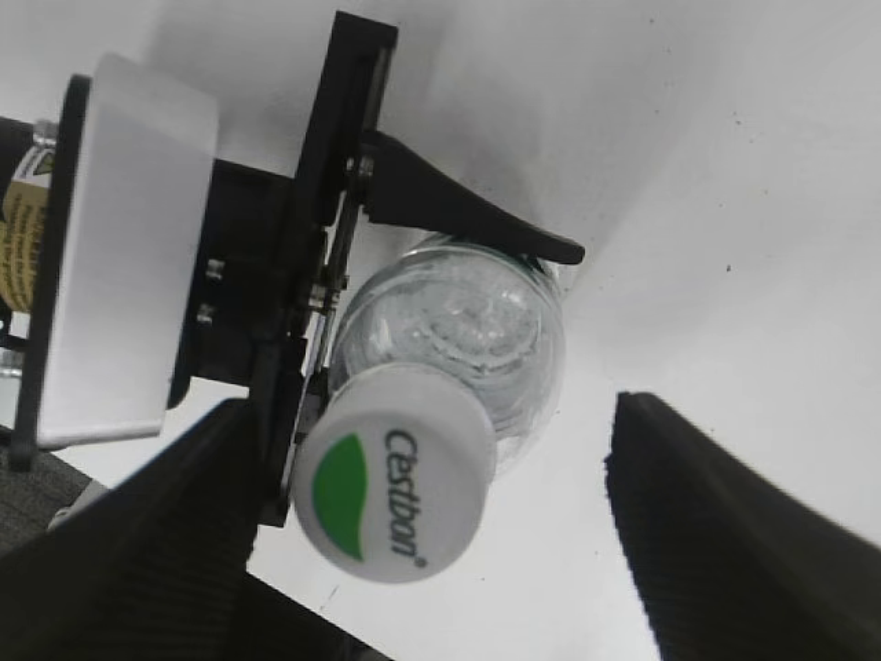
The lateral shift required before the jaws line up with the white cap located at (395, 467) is 0.3 inches to the left.
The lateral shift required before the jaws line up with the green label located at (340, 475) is 0.6 inches to the left.
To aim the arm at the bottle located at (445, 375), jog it 0.1 inches to the right and 0.5 inches up.
